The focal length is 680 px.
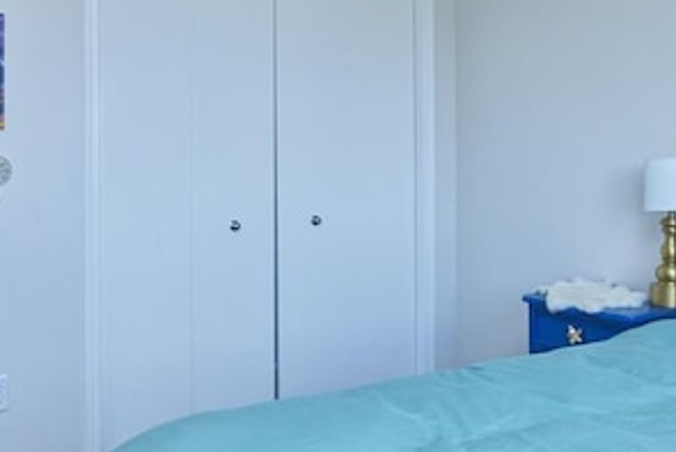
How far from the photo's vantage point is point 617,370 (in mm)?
1476

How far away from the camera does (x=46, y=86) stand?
2313mm

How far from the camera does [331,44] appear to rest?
302cm

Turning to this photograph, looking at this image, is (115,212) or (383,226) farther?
(383,226)

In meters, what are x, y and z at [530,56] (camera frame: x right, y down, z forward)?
(0.79, -0.72, 2.94)

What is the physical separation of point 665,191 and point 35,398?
220 centimetres

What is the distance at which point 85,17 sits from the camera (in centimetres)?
237

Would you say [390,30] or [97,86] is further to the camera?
[390,30]

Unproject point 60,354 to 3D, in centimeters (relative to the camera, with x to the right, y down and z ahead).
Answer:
(-101, 46, 241)

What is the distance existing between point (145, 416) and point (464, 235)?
1648mm

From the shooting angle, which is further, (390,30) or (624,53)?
(390,30)

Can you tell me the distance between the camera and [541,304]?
2519 millimetres

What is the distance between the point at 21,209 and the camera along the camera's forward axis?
229cm

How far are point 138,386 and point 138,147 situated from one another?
0.93 m

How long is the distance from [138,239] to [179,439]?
5.41 ft

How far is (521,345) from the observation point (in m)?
3.05

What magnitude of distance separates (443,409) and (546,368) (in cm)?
34

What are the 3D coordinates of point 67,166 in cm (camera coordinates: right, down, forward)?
(-98, -22, 237)

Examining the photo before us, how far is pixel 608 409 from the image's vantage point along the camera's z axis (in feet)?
4.23

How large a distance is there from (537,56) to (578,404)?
77.0 inches

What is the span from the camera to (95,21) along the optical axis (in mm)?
2398
